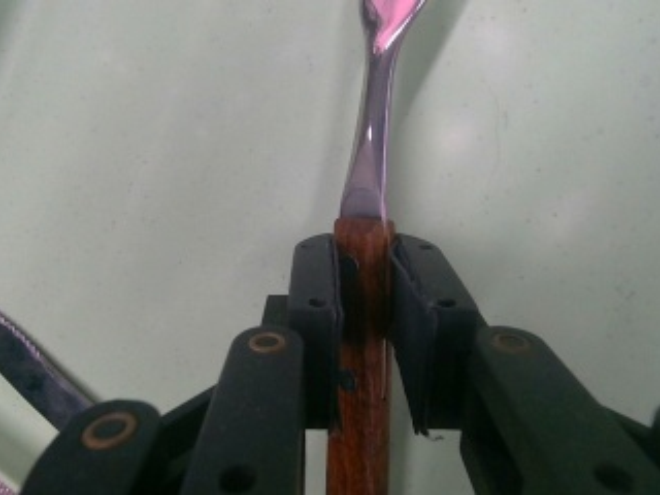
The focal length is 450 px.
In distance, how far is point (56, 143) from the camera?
0.139 meters

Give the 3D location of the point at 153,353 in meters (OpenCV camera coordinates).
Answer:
(-0.054, 0.033, 0.135)

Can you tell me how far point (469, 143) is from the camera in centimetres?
11.5

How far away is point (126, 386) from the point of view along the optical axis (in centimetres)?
13.8

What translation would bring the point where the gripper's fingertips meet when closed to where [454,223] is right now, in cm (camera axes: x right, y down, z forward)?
(2.6, -1.4, 0.3)

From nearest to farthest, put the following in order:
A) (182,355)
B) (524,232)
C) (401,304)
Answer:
(401,304) < (524,232) < (182,355)

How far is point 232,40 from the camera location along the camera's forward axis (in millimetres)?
127

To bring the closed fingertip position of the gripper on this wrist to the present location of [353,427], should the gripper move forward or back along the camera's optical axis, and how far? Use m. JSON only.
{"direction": "back", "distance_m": 0.018}

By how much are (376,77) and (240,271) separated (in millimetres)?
64

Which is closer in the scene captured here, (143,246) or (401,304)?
(401,304)

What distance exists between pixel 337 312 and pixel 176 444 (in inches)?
1.22

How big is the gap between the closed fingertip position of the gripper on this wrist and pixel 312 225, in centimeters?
2.0

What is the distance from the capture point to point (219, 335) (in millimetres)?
131

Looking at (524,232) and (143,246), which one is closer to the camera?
(524,232)

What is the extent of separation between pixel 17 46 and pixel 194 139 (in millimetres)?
70

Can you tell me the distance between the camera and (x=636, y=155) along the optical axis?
10.7 centimetres

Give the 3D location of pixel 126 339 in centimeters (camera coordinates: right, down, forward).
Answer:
(-6.3, 2.9, 13.7)

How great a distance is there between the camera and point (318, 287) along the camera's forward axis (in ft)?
0.263

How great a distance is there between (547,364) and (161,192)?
0.111m

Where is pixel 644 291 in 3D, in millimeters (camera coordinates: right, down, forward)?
(75, 11, 108)

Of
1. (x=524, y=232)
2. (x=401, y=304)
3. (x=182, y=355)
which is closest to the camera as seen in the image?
(x=401, y=304)

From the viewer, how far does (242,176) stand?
0.127 meters

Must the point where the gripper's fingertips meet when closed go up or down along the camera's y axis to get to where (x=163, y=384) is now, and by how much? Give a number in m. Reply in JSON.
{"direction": "down", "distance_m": 0.034}

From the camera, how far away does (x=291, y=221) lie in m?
0.125

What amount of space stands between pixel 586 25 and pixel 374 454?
11.2cm

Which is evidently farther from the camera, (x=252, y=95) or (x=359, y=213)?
(x=252, y=95)
